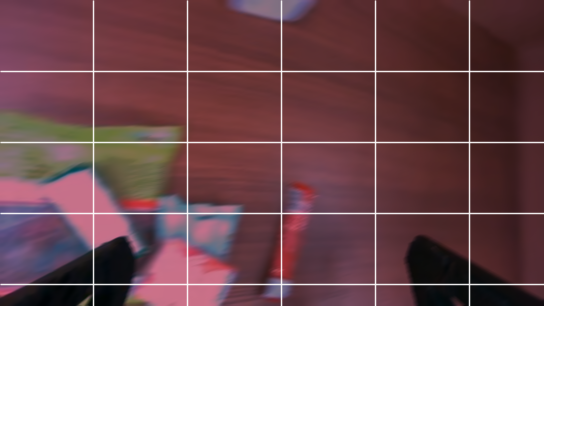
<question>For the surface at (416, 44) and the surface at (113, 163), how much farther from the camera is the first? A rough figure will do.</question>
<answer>27 centimetres</answer>
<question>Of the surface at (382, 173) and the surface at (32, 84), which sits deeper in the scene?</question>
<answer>The surface at (382, 173)</answer>
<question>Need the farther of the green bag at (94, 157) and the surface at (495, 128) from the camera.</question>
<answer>The surface at (495, 128)</answer>
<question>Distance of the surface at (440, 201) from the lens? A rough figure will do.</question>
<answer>53 centimetres</answer>
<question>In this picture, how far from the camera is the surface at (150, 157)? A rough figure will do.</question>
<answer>27 centimetres</answer>
